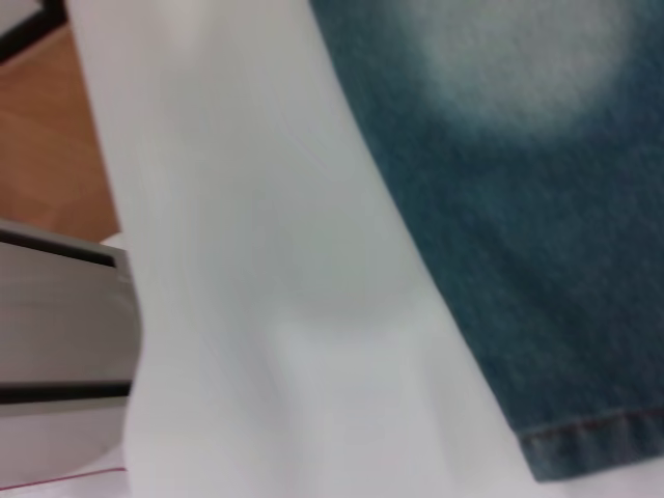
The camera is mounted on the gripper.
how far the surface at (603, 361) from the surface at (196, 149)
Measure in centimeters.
About 19.2 cm.
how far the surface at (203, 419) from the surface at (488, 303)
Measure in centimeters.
About 12.8 cm.
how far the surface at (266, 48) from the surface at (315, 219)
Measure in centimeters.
About 8.6 cm.
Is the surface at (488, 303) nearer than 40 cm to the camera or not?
Yes.
